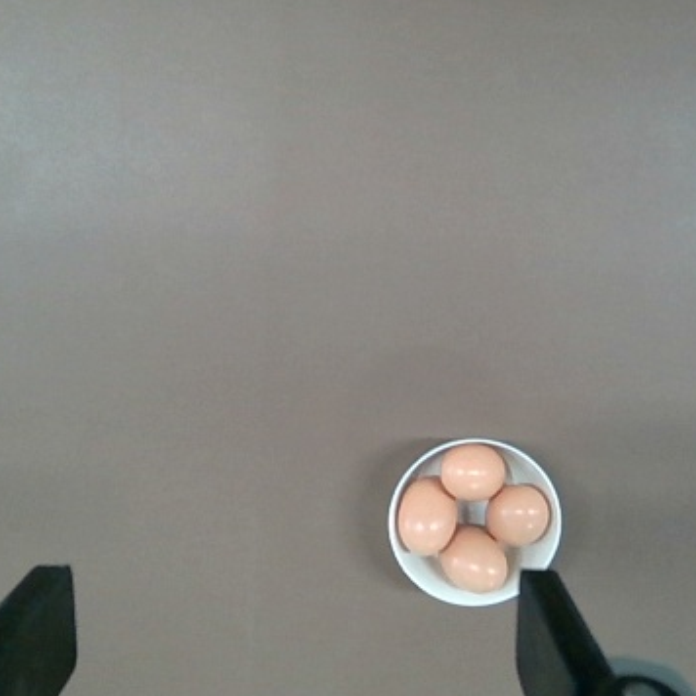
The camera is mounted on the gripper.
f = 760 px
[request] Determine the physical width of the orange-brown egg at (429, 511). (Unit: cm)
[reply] approx. 4.0 centimeters
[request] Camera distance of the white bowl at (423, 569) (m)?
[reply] approx. 0.528 meters
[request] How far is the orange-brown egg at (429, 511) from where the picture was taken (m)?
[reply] approx. 0.519 meters
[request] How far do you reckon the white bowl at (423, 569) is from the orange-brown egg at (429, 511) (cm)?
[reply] approx. 4.4 centimeters
